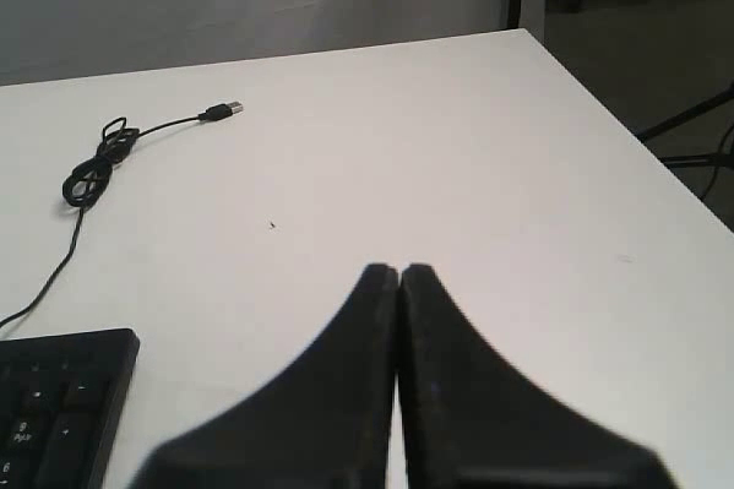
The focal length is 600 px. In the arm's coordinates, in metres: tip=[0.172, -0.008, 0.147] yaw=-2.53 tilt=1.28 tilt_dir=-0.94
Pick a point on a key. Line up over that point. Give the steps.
Key: pixel (66, 446)
Where the gripper would land: below the picture
Offset right in the picture ≈ -0.153 m
Offset up in the picture ≈ 0.068 m
Picture right, in the arm's axes = (cos(yaw), sin(yaw)) = (cos(-2.53), sin(-2.53)) = (-0.819, -0.574)
Picture up, in the arm's axes = (-sin(yaw), cos(yaw)) = (0.574, -0.819)
Move = offset right · picture right + offset up · picture up = -0.153 · (-0.819, -0.574) + 0.068 · (0.574, -0.819) = (0.164, 0.032) m
Target = tip + move = (0.172, -0.008) + (0.164, 0.032) = (0.336, 0.024) m
Distance to move = √(0.164² + 0.032²) = 0.167 m
Lined up before the move (within 0.02 m)? 0.167 ≥ 0.02, so no
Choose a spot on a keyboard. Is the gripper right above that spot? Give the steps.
Keyboard: pixel (64, 384)
Where the gripper would land: below the picture
Offset right in the picture ≈ -0.169 m
Offset up in the picture ≈ 0.101 m
Picture right, in the arm's axes = (cos(yaw), sin(yaw)) = (cos(-2.53), sin(-2.53)) = (-0.819, -0.574)
Picture up, in the arm's axes = (-sin(yaw), cos(yaw)) = (0.574, -0.819)
Move = offset right · picture right + offset up · picture up = -0.169 · (-0.819, -0.574) + 0.101 · (0.574, -0.819) = (0.196, 0.014) m
Target = tip + move = (0.172, -0.008) + (0.196, 0.014) = (0.368, 0.006) m
Distance to move = √(0.196² + 0.014²) = 0.196 m
Lined up (within 0.02 m)? 0.196 ≥ 0.02, so no
